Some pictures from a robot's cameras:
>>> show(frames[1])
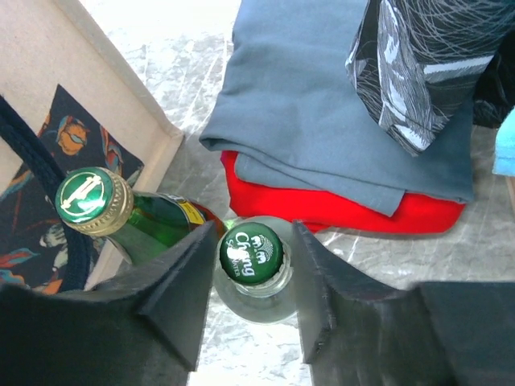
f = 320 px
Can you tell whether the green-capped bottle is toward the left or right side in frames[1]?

left

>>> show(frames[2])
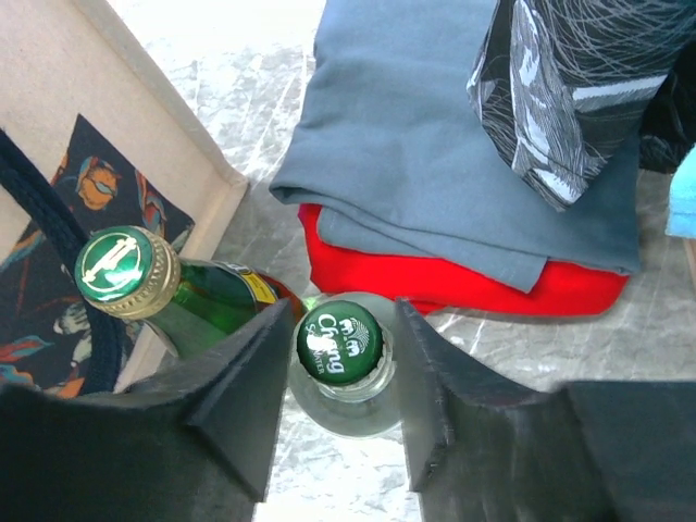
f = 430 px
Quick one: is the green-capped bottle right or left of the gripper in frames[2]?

left

